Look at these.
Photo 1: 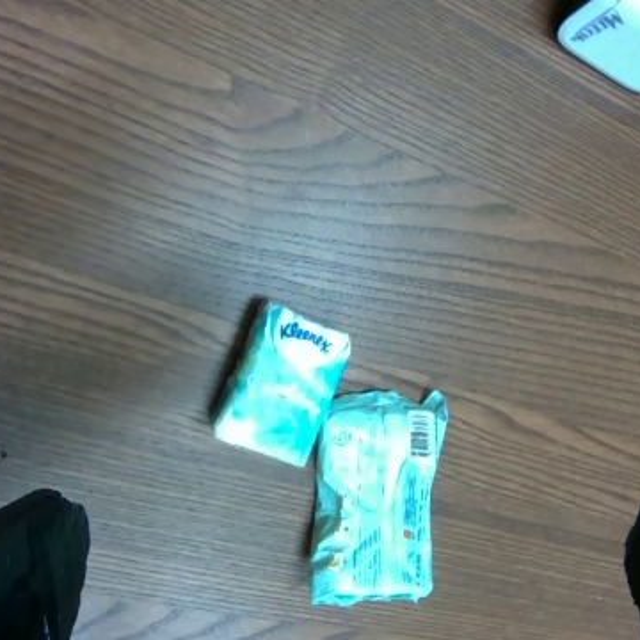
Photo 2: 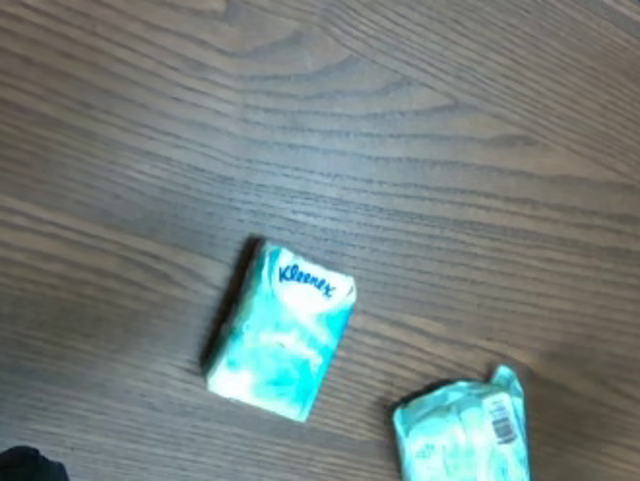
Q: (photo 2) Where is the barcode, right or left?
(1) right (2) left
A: (1) right
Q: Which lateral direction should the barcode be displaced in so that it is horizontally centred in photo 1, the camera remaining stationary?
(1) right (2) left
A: (2) left
